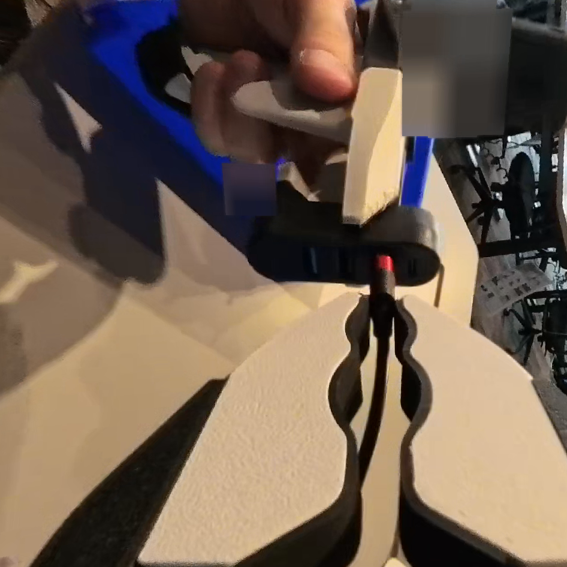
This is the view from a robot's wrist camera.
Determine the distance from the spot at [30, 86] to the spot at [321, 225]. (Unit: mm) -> Roughly 247 mm in a straight line.
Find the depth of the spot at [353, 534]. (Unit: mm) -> Approximately 71 mm.
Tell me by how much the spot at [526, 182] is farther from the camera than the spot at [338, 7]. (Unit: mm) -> Around 2734 mm, I think.
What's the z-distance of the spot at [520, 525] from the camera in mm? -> Roughly 59 mm.
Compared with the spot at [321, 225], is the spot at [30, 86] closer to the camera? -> No.
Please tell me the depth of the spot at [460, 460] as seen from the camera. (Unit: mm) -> Around 71 mm.
